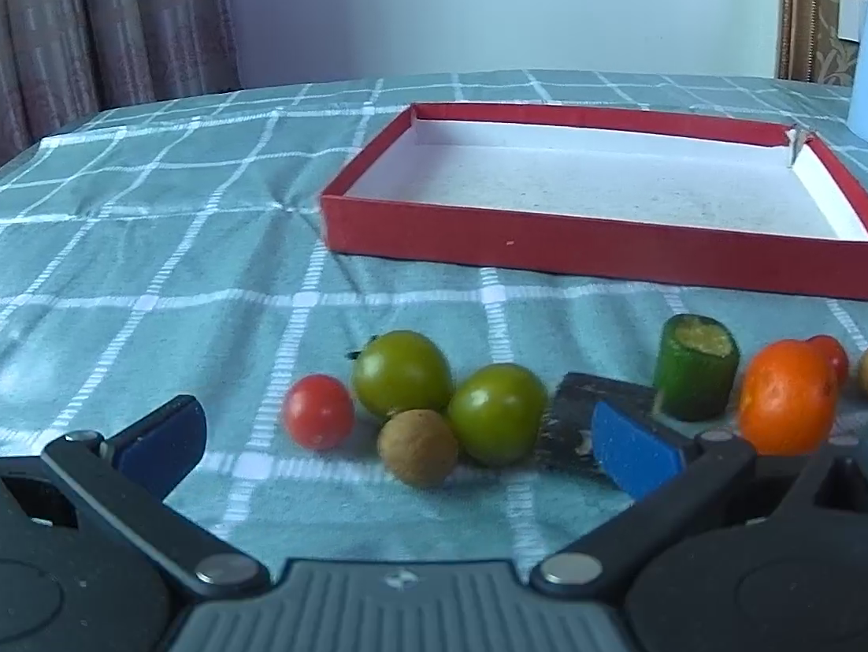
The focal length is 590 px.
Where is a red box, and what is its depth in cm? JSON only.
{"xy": [606, 244], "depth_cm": 26.9}
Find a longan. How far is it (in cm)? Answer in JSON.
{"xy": [419, 447], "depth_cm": 17.5}
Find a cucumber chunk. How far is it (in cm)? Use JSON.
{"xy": [695, 366], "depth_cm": 18.8}
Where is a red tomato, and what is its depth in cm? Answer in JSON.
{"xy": [319, 411], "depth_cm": 19.5}
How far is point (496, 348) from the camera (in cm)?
24.5
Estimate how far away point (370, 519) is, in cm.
17.0
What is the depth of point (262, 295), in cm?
29.1
